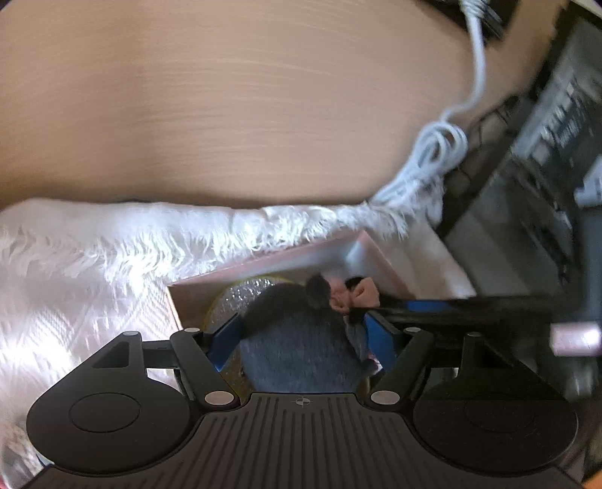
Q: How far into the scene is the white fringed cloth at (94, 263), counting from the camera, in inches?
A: It's roughly 6.7 in from the lens.
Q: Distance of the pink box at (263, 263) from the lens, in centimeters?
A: Maybe 22.2 cm.
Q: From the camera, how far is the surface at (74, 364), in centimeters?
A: The camera is 15.0 cm from the surface at (74, 364).
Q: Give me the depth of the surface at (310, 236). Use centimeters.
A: Its depth is about 24.8 cm.
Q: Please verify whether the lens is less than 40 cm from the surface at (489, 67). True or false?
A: true
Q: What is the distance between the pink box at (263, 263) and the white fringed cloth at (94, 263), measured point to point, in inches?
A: 5.4 in or so.
